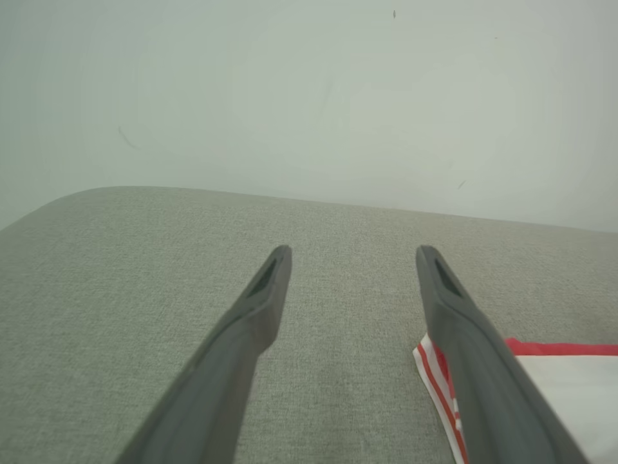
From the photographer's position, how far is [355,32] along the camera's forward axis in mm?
443

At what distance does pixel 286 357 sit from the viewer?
20.0 centimetres

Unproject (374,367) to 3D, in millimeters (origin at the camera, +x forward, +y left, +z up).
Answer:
(195, -43, -88)

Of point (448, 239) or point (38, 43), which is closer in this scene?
point (448, 239)

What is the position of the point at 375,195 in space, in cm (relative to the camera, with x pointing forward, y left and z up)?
(55.7, -12.2, 6.7)

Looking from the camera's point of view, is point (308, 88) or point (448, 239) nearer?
point (448, 239)

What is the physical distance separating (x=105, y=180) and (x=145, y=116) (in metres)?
0.138

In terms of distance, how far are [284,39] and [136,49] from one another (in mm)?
211

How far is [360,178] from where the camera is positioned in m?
0.544

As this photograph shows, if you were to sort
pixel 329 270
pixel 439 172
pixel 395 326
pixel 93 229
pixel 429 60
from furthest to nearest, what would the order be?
pixel 439 172
pixel 429 60
pixel 93 229
pixel 329 270
pixel 395 326

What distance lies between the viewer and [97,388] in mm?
183

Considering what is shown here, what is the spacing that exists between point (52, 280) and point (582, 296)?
46.5 cm

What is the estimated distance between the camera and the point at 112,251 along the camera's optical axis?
0.295 meters

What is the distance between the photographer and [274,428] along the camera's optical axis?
16.4 centimetres

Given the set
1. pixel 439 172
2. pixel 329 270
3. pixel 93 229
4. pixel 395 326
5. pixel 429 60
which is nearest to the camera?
pixel 395 326

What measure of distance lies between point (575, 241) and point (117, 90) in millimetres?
687

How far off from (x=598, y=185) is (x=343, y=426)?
2.213ft

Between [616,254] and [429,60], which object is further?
[429,60]

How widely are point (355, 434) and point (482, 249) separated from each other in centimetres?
25.2

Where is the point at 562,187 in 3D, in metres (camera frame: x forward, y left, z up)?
(0.528, -0.481, 0.086)

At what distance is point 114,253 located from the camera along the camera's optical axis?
29.3 cm

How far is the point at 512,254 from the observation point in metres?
0.320

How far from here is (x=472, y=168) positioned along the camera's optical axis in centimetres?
52.4
